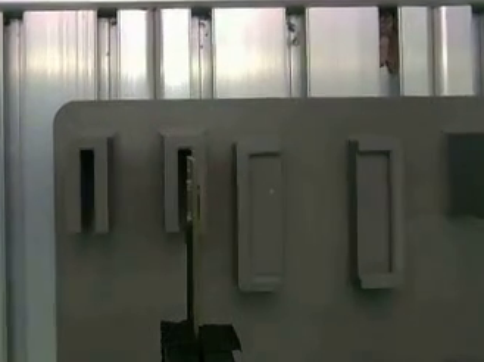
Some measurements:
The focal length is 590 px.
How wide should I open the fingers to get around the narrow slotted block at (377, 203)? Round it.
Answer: roughly 2 centimeters
